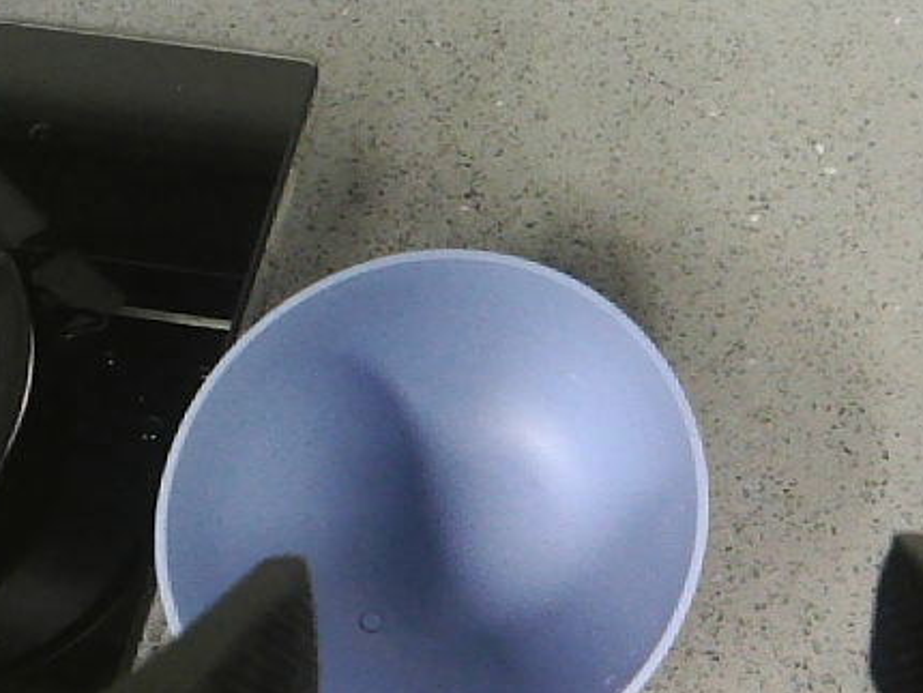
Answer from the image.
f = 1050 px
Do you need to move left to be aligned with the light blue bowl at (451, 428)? yes
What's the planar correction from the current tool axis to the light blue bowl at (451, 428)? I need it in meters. Move the gripper 0.048 meters left and 0.082 meters down.
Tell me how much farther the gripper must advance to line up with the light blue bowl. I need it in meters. 0.223 meters ahead.
